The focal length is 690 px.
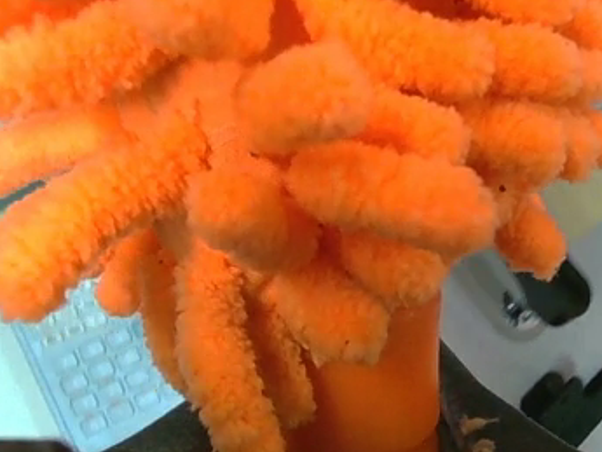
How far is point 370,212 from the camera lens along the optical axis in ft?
0.23

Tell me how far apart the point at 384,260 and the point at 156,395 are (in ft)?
0.93

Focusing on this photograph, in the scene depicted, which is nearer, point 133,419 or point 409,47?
point 409,47

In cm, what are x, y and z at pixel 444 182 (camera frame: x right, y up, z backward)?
(1.4, 0.4, -6.8)

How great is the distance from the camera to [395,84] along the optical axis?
0.07m

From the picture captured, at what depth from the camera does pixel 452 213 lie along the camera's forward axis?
0.07m

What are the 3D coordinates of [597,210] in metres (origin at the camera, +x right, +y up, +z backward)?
(0.191, 0.010, -0.429)

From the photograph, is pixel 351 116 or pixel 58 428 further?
pixel 58 428

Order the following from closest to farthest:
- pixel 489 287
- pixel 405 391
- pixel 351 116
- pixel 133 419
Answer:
pixel 351 116 < pixel 405 391 < pixel 133 419 < pixel 489 287

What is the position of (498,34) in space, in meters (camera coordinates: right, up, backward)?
(0.022, 0.021, -0.075)

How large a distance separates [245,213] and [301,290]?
0.040 ft

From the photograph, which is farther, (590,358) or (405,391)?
(590,358)

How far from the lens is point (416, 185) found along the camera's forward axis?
0.07 metres

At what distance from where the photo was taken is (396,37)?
0.07 metres

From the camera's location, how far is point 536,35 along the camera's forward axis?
0.246 feet

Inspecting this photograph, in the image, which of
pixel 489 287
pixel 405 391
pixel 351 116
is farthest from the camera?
pixel 489 287

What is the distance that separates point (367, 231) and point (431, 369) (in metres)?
0.03

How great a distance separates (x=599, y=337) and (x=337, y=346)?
1.276 ft

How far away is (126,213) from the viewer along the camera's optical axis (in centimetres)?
7.4

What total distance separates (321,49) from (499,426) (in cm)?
5.5

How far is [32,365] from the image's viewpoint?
32.8 centimetres

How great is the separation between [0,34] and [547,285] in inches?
12.85

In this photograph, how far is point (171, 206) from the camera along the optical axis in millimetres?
77
